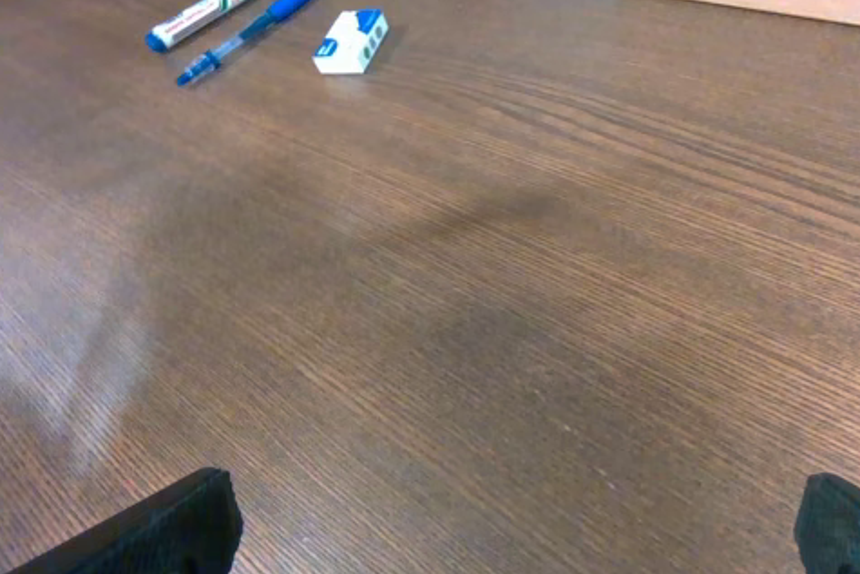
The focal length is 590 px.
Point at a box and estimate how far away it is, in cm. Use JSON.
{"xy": [350, 46], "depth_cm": 37.8}
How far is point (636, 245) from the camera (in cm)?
25.9
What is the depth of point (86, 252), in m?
0.327
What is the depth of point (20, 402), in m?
0.270
